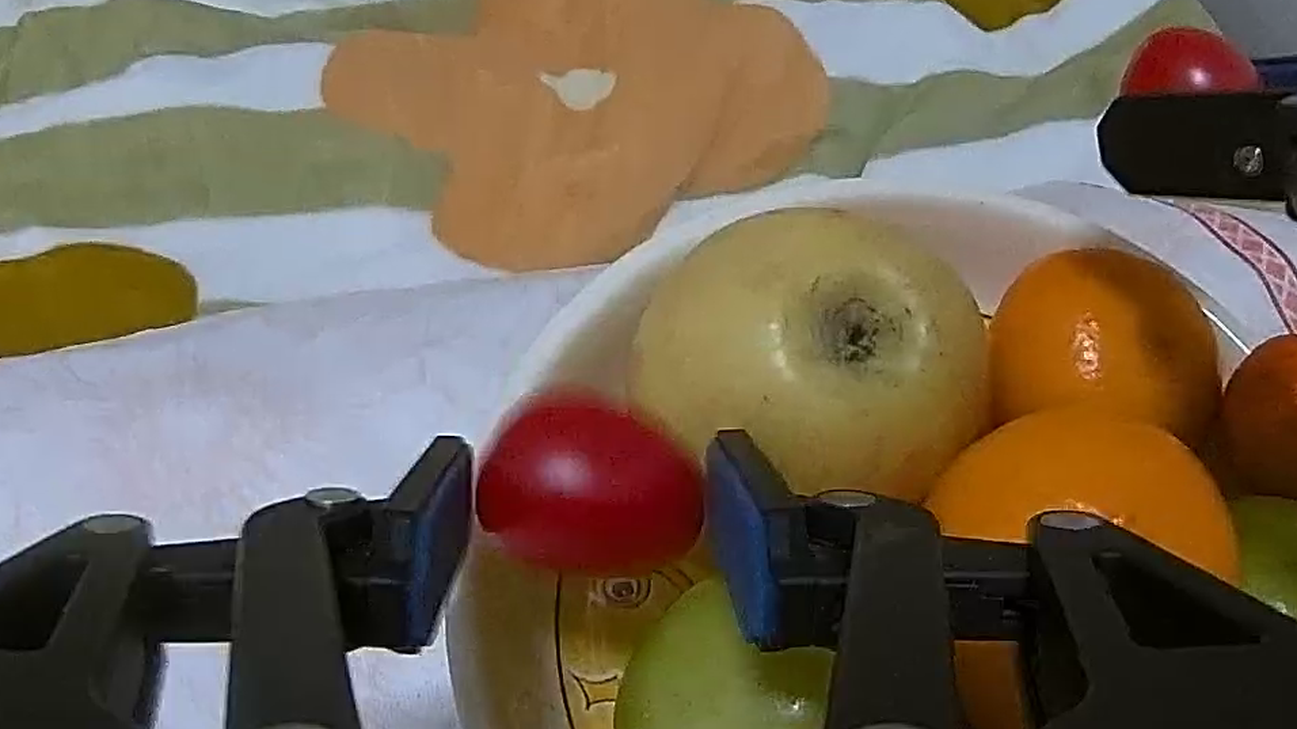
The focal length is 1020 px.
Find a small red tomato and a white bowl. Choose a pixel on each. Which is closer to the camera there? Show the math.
Small red tomato: at (590, 483), depth ≈ 13.8 cm
White bowl: at (950, 219), depth ≈ 23.9 cm
Comparison: 13.8 < 23.9
Closer to the camera: small red tomato
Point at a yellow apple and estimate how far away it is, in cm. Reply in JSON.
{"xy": [807, 334], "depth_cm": 17.4}
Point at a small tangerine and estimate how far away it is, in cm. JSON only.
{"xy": [1296, 422], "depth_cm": 16.9}
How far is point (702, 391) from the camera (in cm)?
17.8
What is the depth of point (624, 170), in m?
0.532
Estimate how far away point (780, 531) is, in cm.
11.1
